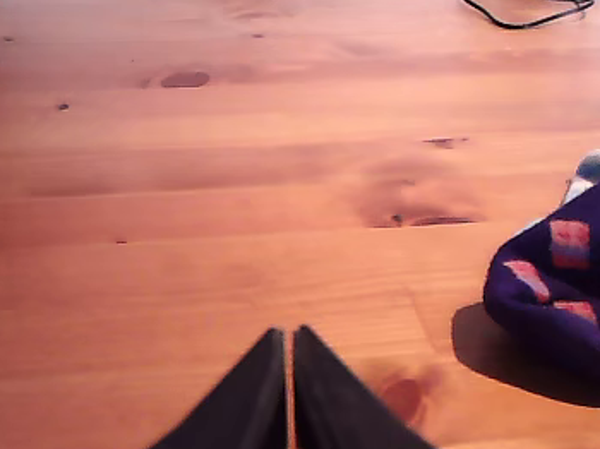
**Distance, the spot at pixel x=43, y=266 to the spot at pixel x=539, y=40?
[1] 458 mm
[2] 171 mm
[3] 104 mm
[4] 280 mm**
1

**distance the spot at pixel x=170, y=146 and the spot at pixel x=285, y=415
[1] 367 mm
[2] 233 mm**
1

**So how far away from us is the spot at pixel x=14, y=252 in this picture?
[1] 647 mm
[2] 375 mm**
2

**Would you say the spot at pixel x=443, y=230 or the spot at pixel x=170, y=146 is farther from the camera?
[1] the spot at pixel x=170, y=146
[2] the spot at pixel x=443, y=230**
1

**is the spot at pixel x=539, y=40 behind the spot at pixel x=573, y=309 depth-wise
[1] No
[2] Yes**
2

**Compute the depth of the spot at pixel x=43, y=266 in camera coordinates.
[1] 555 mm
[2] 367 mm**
2

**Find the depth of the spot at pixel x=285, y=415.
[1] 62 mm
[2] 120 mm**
2

